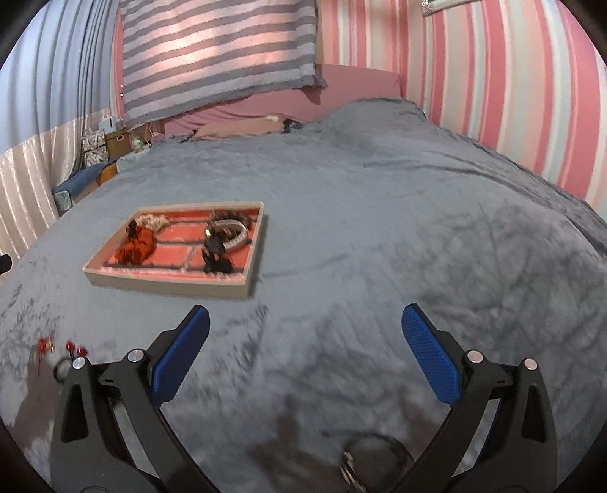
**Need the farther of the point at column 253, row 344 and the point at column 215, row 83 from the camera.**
the point at column 215, row 83

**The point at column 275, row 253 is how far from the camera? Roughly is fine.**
~40 centimetres

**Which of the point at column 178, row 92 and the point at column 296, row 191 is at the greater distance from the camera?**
the point at column 178, row 92

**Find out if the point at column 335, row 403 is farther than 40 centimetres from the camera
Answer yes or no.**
no

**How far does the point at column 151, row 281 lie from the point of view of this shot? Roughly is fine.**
~29 centimetres

